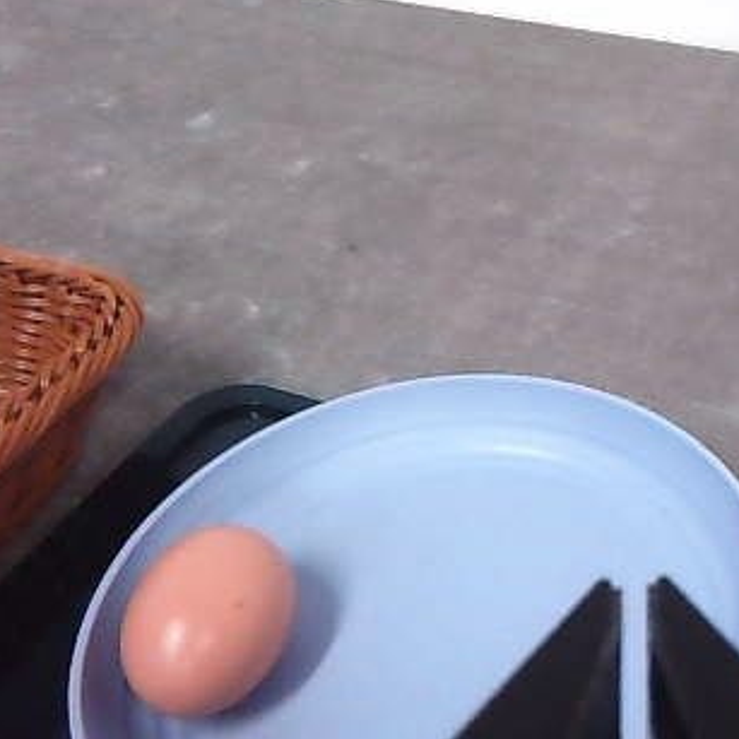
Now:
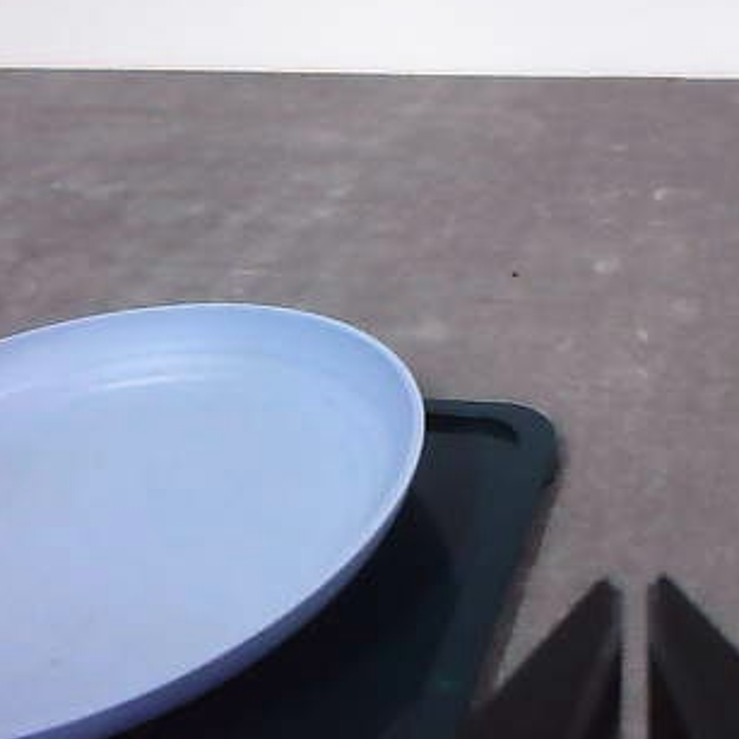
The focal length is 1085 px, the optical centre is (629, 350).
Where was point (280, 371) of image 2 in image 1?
[616, 467]
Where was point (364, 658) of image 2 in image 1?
out of view
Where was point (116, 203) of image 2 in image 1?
[422, 188]
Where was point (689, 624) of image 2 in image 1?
on the gripper
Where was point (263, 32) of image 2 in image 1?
out of view
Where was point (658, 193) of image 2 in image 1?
out of view
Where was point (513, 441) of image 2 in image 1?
out of view
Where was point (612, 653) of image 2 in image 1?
on the gripper
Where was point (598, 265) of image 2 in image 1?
out of view
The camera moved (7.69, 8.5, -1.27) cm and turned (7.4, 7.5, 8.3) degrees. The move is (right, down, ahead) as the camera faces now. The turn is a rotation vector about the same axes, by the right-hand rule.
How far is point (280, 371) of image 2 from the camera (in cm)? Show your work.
Match in image 1: (616, 467)
Lens distortion: small
With the camera's turn undone = (616, 467) rotated by (-7.4, -7.5, -8.3) degrees = (499, 624)
Disparity in y = 624 − 371 = 253 px
Pixels from centre = 624 − 350 = 274 px
Depth = (focal length × move down − pixels from centre × move ahead) / disparity = (1085 × 8.5 − 274 × (-1.27)) / 253 = (9222.5 − (-347.98)) / 253 = 9570.48 / 253 = 37.8 cm
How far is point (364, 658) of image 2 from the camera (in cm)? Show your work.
Match in image 1: out of view, so can't triangulate
Estimated depth ≈ 28.1 cm
